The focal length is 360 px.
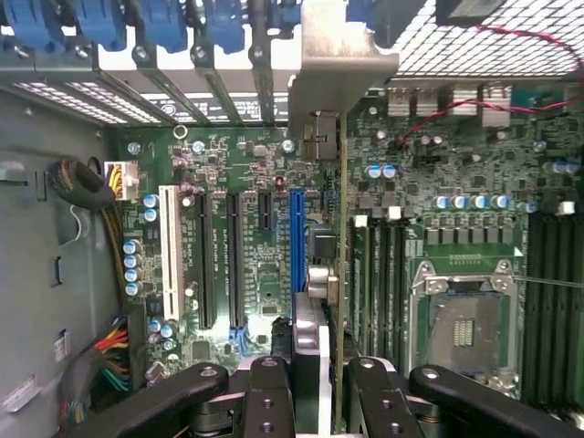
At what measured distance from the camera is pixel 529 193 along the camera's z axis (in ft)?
0.797

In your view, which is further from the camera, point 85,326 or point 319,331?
point 85,326

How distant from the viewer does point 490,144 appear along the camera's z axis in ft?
0.785

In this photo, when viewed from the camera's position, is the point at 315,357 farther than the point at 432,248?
No

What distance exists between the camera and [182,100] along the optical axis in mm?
173

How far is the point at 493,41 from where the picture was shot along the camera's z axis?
151 millimetres

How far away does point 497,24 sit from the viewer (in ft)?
0.418

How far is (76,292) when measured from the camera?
0.194 m

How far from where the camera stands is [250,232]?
9.38 inches

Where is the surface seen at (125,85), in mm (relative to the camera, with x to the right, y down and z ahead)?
(-68, -57, 147)

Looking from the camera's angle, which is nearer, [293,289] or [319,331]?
[319,331]

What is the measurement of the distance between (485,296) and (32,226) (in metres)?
0.269

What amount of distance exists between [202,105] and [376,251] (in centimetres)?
14.1

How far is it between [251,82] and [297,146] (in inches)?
3.58

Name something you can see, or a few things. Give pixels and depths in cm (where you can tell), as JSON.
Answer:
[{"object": "motherboard", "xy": [259, 236], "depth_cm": 23.9}, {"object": "gpu", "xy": [324, 273]}]

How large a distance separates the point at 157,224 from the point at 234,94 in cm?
10.9

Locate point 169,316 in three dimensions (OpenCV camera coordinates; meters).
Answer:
(-0.077, 0.059, 0.226)

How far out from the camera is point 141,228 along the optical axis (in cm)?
23.5
